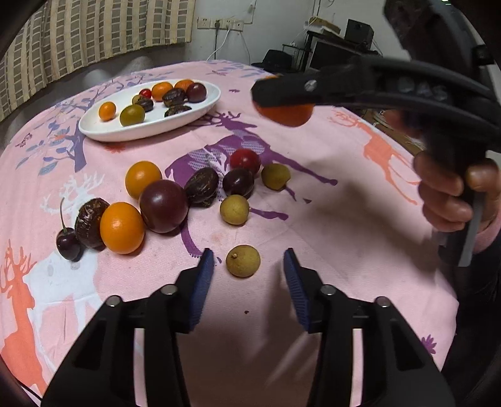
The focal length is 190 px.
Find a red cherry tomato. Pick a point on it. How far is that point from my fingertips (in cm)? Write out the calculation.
Where the fingertips would meet: pixel (247, 256), depth ≈ 13.1 cm
Red cherry tomato: pixel (245, 160), depth ≈ 18.4 cm
Forward = object depth - fingertip depth = 18.4 - 13.1 = 5.3 cm
Right of the fingertips ≈ -0.2 cm
Down from the fingertips ≈ -7.9 cm
Total distance = √(forward² + right² + down²) = √(5.3² + (-0.2)² + (-7.9)²) = 9.5 cm
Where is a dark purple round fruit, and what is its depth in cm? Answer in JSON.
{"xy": [163, 205], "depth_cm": 12.7}
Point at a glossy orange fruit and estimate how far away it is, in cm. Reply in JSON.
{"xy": [121, 227], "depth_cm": 11.3}
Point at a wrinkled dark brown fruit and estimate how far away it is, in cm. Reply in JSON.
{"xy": [90, 222], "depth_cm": 10.7}
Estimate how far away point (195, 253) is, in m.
0.14
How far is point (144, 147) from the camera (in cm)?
21.0
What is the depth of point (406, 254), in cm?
15.4
